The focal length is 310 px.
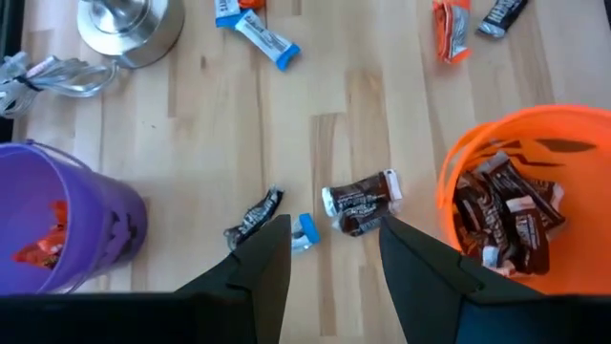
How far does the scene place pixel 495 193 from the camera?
27.2 centimetres

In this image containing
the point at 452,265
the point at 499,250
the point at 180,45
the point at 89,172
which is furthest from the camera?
the point at 180,45

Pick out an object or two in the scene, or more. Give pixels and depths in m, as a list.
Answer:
- small blue scrap (305, 232): 0.314 m
- dark brown bar (362, 197): 0.318 m
- twisted dark wrapper (255, 217): 0.327 m

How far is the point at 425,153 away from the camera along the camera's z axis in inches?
12.83

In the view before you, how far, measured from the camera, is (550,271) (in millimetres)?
258

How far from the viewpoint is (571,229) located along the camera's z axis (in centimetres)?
26.5

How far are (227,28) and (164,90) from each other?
0.364 feet

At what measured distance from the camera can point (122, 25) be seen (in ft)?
1.196

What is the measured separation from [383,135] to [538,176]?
0.490 ft

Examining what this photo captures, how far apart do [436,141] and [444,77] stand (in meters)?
0.072

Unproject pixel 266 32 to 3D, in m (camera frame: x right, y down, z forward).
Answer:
(-0.048, -0.165, 0.357)

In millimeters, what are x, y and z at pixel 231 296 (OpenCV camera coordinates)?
(-14, 21, 54)

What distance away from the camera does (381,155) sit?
333 millimetres

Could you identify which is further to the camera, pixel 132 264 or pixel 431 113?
pixel 132 264

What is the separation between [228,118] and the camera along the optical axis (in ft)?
1.205

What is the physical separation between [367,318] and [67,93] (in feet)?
1.481

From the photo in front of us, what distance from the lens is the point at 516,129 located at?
23.3cm

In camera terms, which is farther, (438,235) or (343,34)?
(343,34)
